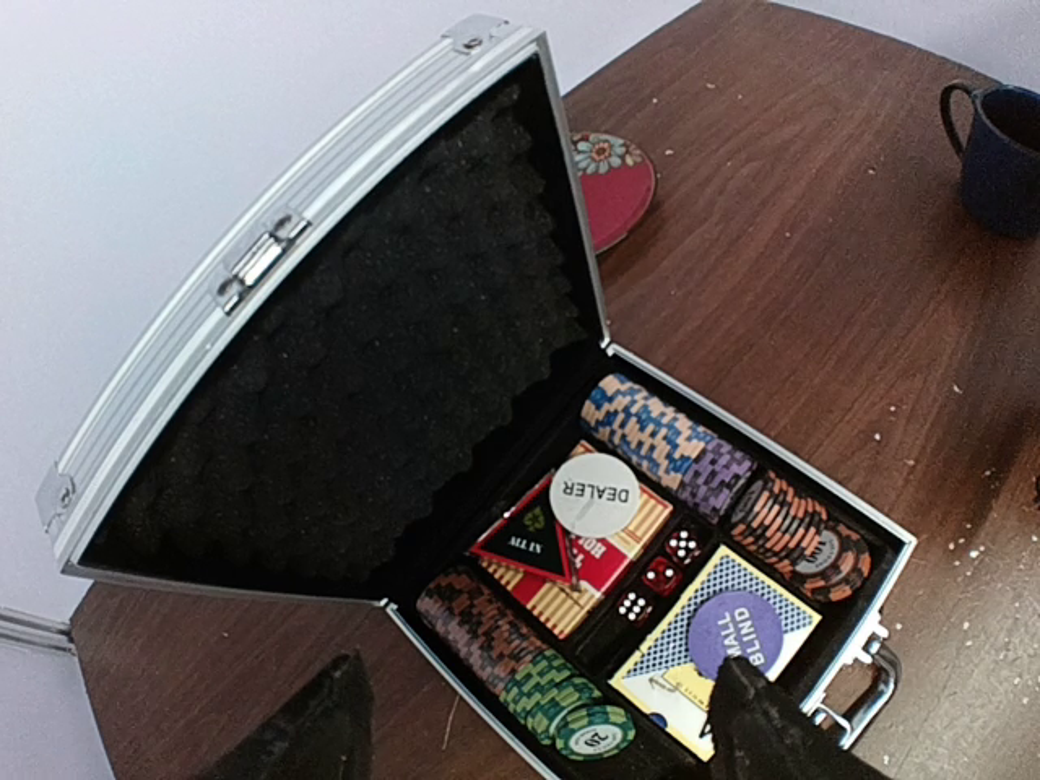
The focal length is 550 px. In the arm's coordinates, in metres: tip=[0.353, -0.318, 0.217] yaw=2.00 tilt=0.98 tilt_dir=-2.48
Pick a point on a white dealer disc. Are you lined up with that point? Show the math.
White dealer disc: pixel (593, 494)
Where the gripper would land if it went straight down: (653, 686)
Gap right in the picture ≈ -0.025 m
Gap up in the picture ≈ 0.099 m
Picture right, in the arm's axes = (cos(yaw), sin(yaw)) = (cos(2.00), sin(2.00)) = (-0.416, 0.909)
Picture up, in the arm's axes = (-sin(yaw), cos(yaw)) = (-0.909, -0.416)
Move = gap right × picture right + gap up × picture up = -0.025 × (-0.416, 0.909) + 0.099 × (-0.909, -0.416) = (-0.080, -0.064) m
Goal = tip + move = (0.353, -0.318) + (-0.080, -0.064) = (0.273, -0.382) m
Distance to move = √((-0.080)² + (-0.064)²) = 0.102 m
Lined up (within 0.02 m)? 0.102 ≥ 0.02, so no
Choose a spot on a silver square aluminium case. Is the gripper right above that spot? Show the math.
Silver square aluminium case: pixel (327, 182)
Where the gripper would land if it went straight down: (653, 686)
Gap right in the picture ≈ -0.044 m
Gap up in the picture ≈ 0.110 m
Picture right, in the arm's axes = (cos(yaw), sin(yaw)) = (cos(2.00), sin(2.00)) = (-0.416, 0.909)
Picture up, in the arm's axes = (-sin(yaw), cos(yaw)) = (-0.909, -0.416)
Move = gap right × picture right + gap up × picture up = -0.044 × (-0.416, 0.909) + 0.110 × (-0.909, -0.416) = (-0.082, -0.086) m
Goal = tip + move = (0.353, -0.318) + (-0.082, -0.086) = (0.271, -0.404) m
Distance to move = √((-0.082)² + (-0.086)²) = 0.119 m
Lined up (within 0.02 m)? 0.119 ≥ 0.02, so no
